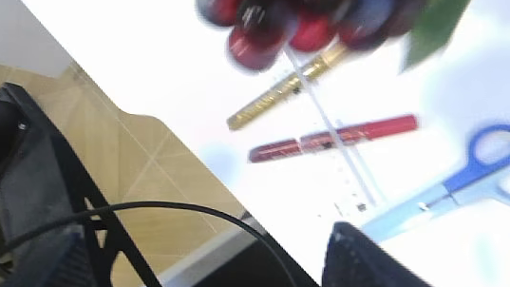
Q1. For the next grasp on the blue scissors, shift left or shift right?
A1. With the gripper as reference, the blue scissors sit to the right.

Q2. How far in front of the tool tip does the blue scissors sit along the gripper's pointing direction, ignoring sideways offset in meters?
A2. The approach-axis offset between the TCP and the blue scissors is 0.151 metres.

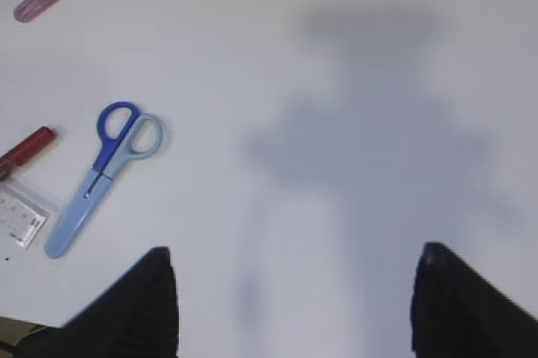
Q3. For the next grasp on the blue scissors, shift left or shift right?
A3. With the gripper as reference, the blue scissors sit to the left.

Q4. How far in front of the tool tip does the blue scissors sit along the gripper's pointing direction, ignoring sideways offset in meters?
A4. The approach-axis offset between the TCP and the blue scissors is 0.262 metres.

